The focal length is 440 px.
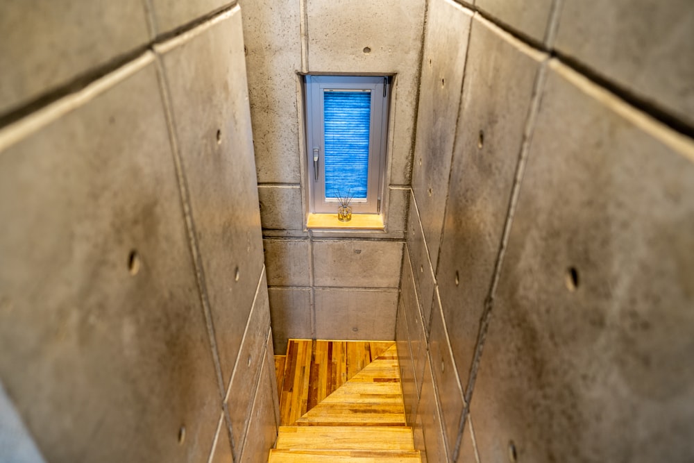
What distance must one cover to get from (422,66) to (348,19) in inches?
25.6

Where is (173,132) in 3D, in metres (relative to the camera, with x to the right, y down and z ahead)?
(-0.53, -0.31, 1.35)

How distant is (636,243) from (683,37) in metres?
0.36

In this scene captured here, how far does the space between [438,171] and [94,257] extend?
198cm

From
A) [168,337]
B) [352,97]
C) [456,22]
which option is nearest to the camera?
[168,337]

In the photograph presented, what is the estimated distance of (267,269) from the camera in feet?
14.2

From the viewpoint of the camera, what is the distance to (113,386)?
1.05m

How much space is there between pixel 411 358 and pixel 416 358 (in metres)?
0.31

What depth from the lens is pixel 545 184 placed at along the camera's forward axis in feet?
3.90

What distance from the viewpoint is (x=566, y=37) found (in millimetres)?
1081

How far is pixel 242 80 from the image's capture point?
2166 mm

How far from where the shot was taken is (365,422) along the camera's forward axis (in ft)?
12.9

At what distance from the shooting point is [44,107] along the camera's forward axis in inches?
32.3

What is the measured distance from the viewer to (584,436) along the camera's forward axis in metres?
1.00

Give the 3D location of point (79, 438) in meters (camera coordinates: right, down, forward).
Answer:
(-0.57, 0.44, 0.93)

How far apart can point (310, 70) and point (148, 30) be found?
2.37 metres

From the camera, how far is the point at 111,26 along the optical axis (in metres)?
1.01

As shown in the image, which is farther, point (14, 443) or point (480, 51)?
point (480, 51)

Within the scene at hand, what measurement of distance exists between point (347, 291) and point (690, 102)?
392 cm

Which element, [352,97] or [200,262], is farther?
[352,97]

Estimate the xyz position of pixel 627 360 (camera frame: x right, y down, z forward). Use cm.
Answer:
(55, 25, 85)

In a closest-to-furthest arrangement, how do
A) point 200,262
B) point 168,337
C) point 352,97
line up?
point 168,337 → point 200,262 → point 352,97

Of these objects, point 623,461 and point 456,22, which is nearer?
point 623,461
